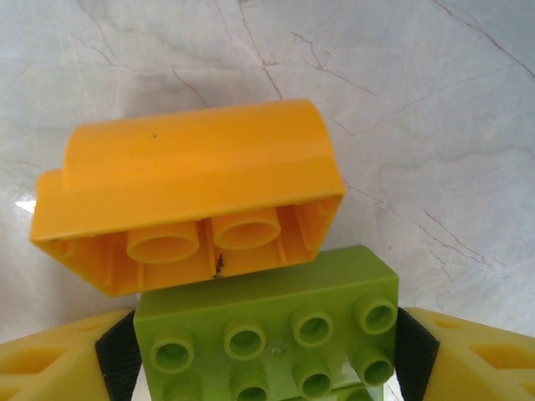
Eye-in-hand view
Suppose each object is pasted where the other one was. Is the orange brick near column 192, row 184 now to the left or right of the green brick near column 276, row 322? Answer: right
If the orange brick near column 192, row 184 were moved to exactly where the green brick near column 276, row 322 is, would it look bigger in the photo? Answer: no
